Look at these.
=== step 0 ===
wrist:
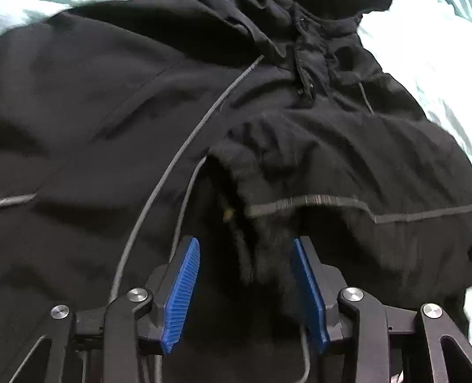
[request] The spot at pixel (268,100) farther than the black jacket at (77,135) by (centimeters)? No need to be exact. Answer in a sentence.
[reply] The gap is 7 centimeters.
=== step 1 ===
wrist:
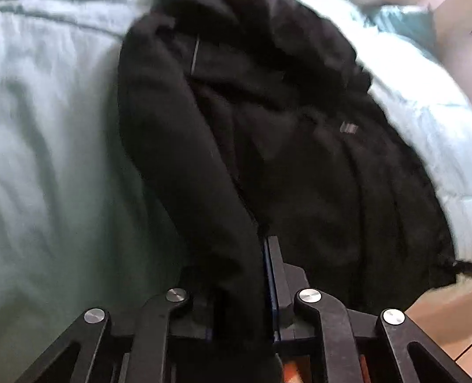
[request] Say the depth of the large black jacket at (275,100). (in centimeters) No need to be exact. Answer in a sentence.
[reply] I'd estimate 27 centimeters.
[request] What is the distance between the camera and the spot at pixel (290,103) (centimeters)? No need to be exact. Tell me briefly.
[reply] Somewhere near 29 centimeters.
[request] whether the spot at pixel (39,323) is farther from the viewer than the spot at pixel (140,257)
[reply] no
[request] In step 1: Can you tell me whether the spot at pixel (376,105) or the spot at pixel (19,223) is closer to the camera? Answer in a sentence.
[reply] The spot at pixel (19,223) is in front.
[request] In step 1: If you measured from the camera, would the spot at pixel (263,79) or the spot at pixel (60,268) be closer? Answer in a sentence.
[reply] The closer one is the spot at pixel (60,268).
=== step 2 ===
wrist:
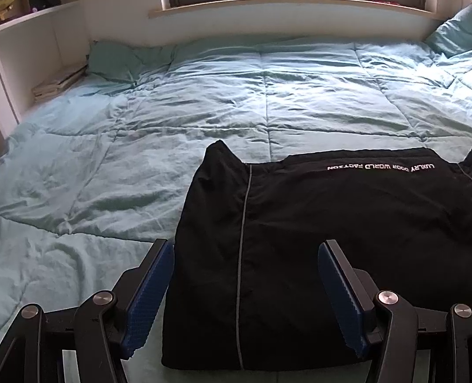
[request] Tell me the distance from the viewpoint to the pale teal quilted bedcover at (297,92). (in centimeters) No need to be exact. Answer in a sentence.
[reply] It's roughly 75 centimeters from the lens.
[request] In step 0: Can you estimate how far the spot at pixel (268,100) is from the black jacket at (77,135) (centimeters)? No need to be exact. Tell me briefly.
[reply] Roughly 14 centimeters in a straight line.
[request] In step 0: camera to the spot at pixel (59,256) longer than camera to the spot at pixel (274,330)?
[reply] no
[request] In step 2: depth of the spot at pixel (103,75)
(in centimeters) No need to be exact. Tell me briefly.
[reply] Maybe 103 centimeters.
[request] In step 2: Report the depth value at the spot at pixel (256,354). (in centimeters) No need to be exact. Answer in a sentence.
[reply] I'd say 24 centimeters.
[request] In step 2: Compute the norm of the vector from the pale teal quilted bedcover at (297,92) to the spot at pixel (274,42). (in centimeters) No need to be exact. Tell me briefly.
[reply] Straight line: 42 centimeters.
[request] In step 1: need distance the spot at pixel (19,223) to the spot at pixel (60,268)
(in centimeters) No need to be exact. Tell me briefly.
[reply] 4 centimeters or so.
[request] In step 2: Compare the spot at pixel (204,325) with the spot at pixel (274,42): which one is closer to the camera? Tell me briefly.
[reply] Looks like the spot at pixel (204,325).
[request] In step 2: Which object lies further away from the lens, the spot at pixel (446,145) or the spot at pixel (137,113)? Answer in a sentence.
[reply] The spot at pixel (137,113) sits farther back.
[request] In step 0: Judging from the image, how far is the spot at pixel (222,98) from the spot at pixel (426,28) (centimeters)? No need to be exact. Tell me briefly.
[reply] Approximately 65 centimeters.
